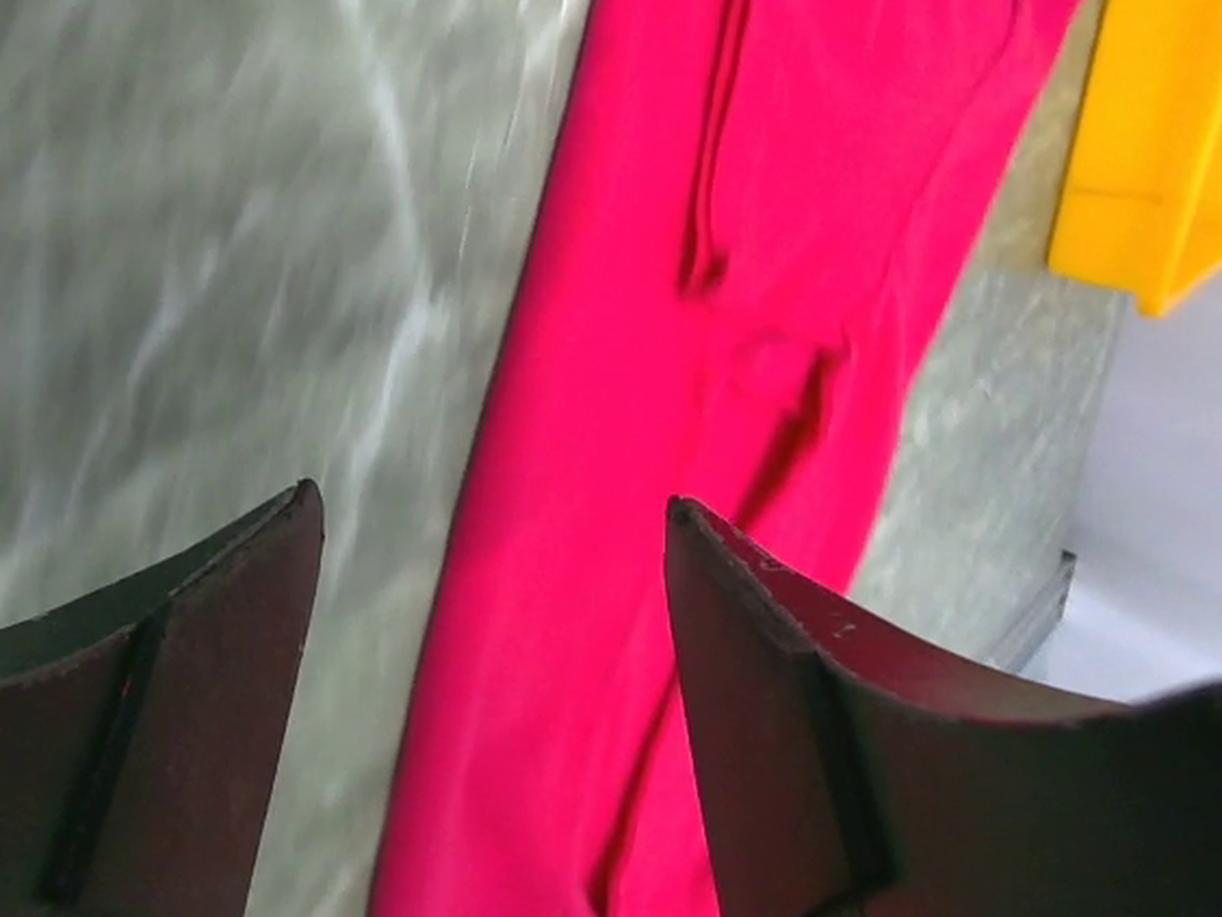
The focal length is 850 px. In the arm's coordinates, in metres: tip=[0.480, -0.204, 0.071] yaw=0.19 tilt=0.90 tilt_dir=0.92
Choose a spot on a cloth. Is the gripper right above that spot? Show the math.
Cloth: at (815, 68)
Going straight down, the gripper lands at: (331, 429)
Offset right in the image ≈ 0.162 m
Offset up in the image ≈ 0.082 m
Image right, in the arm's axes = (cos(yaw), sin(yaw)) = (cos(0.19), sin(0.19)) = (0.982, 0.189)
Image up, in the arm's axes = (-sin(yaw), cos(yaw)) = (-0.189, 0.982)
Move = offset right · image right + offset up · image up = 0.162 · (0.982, 0.189) + 0.082 · (-0.189, 0.982) = (0.144, 0.111) m
New position = tip + move = (0.480, -0.204) + (0.144, 0.111) = (0.624, -0.093) m
Length of the move = √(0.144² + 0.111²) = 0.182 m
Lined up (within 0.02 m)? 0.182 ≥ 0.02, so no
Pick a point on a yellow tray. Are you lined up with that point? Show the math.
Yellow tray: at (1138, 230)
Going straight down, the gripper lands at: (331, 429)
Offset right in the image ≈ 0.443 m
Offset up in the image ≈ 0.016 m
Image right, in the arm's axes = (cos(yaw), sin(yaw)) = (cos(0.19), sin(0.19)) = (0.982, 0.189)
Image up, in the arm's axes = (-sin(yaw), cos(yaw)) = (-0.189, 0.982)
Move = offset right · image right + offset up · image up = 0.443 · (0.982, 0.189) + 0.016 · (-0.189, 0.982) = (0.432, 0.099) m
New position = tip + move = (0.480, -0.204) + (0.432, 0.099) = (0.912, -0.105) m
Length of the move = √(0.432² + 0.099²) = 0.443 m
Lined up (within 0.02 m)? 0.443 ≥ 0.02, so no
